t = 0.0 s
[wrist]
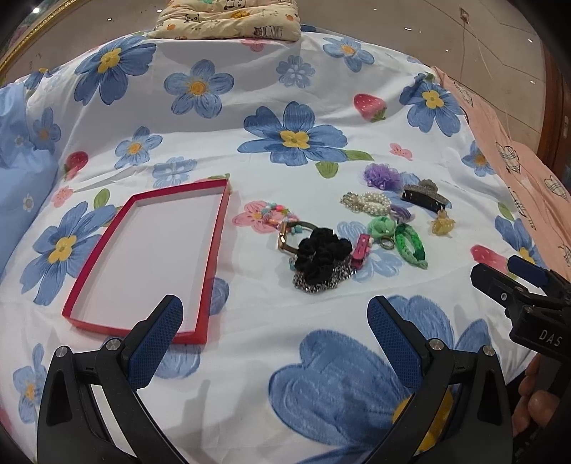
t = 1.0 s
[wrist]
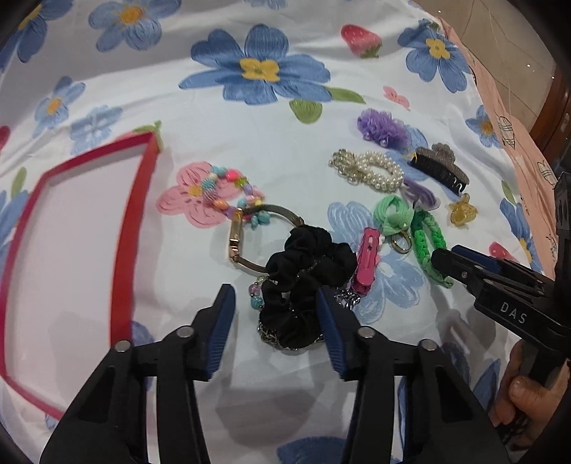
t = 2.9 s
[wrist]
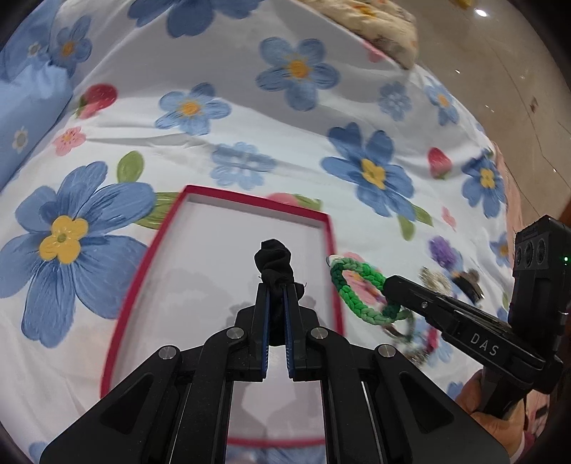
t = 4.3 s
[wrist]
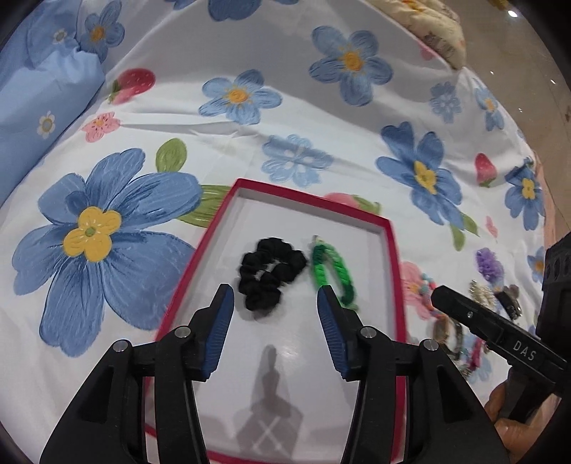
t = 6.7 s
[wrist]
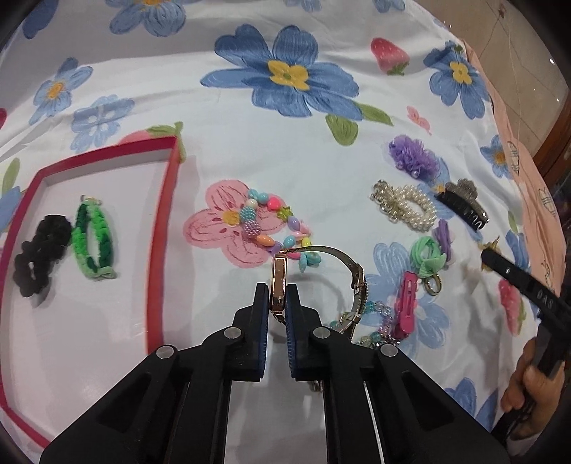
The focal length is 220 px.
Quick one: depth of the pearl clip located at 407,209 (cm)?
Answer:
~19.9 cm
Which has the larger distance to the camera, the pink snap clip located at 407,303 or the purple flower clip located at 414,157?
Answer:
The purple flower clip
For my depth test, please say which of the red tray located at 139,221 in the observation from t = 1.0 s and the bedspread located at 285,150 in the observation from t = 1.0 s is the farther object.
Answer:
The bedspread
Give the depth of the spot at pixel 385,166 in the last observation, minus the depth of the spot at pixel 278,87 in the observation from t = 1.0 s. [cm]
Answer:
-6.1 cm
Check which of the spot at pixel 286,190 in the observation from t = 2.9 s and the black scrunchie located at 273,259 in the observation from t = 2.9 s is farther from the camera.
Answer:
The spot at pixel 286,190 in the observation from t = 2.9 s
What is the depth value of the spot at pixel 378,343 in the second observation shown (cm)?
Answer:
~6.8 cm
